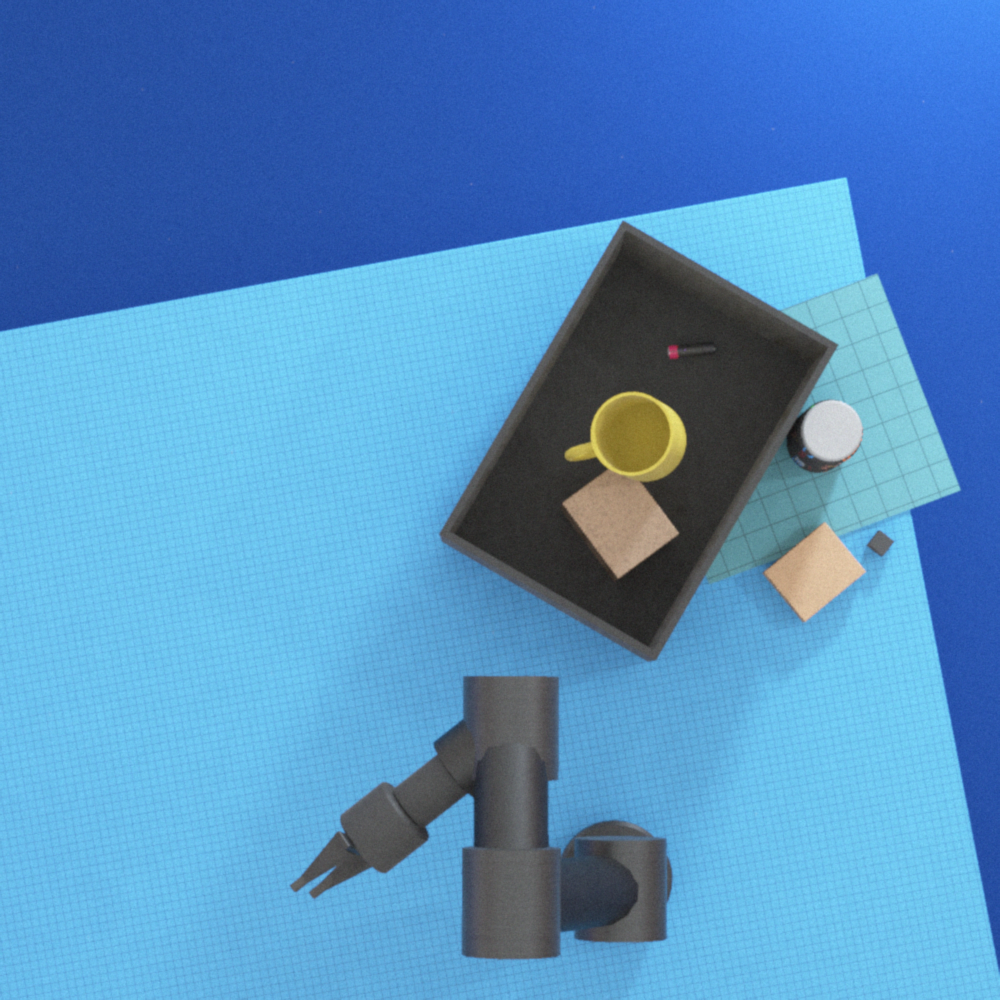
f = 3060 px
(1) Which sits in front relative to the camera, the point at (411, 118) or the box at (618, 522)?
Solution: The box at (618, 522)
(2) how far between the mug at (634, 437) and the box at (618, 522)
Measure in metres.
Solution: Approx. 0.09 meters
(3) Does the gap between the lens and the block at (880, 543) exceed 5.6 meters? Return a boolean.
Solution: False
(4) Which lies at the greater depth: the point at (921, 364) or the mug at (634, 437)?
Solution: The point at (921, 364)
